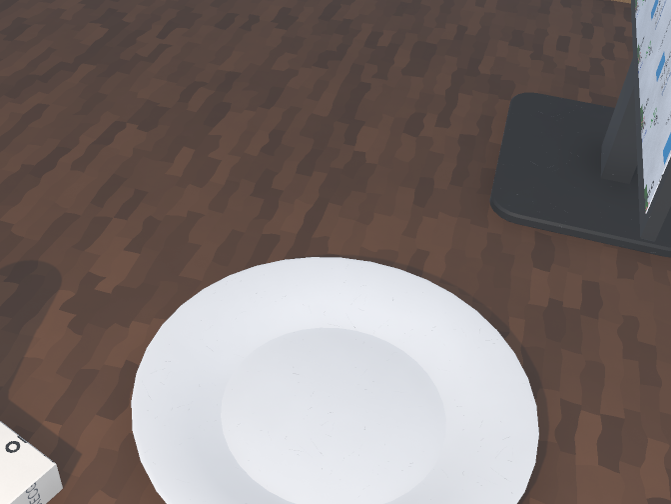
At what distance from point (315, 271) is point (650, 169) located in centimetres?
23.2

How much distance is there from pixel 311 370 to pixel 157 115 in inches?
13.64

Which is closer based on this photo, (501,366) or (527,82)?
(501,366)

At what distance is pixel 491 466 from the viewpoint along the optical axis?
45.5cm

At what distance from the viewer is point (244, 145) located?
716mm

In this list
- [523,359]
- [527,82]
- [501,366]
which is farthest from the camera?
[527,82]

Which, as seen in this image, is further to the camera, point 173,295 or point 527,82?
point 527,82

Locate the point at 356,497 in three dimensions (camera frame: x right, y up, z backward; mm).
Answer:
(12, -140, -445)

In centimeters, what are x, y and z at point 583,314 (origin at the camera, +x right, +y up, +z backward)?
(18.3, -4.6, -58.0)

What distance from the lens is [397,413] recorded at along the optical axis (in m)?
0.493

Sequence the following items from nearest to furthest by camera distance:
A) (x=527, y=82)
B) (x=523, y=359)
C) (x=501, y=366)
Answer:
1. (x=501, y=366)
2. (x=523, y=359)
3. (x=527, y=82)

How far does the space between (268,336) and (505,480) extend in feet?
0.597

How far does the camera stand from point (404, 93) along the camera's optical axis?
2.661 ft

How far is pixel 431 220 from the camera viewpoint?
652mm

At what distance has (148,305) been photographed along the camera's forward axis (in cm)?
55.3

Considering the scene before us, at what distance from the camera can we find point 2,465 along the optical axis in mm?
418

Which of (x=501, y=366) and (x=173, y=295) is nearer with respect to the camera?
(x=501, y=366)

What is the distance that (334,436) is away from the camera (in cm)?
47.6

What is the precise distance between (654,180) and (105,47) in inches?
24.09

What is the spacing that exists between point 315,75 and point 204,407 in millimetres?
450

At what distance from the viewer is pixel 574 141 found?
2.443ft

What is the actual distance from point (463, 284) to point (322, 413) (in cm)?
16.9

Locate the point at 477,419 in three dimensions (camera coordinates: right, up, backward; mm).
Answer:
(88, -104, -487)
